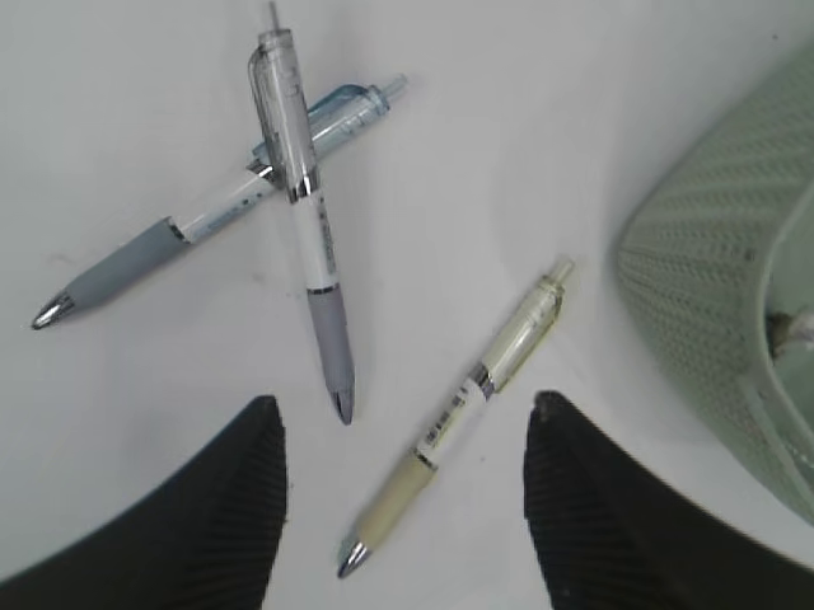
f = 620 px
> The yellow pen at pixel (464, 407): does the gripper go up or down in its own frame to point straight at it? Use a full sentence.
To aim directly at the yellow pen at pixel (464, 407), the end effector must shift, in its own frame, down.
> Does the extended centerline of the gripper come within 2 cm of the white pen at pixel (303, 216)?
No
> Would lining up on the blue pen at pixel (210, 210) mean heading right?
No
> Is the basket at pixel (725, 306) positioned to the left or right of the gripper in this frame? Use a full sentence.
To reach the basket, the hand has to go right.
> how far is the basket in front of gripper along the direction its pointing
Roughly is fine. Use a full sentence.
Along the gripper's pointing direction, the basket lies ahead of the fingertips by 6 cm.
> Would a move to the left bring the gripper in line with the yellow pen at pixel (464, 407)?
No
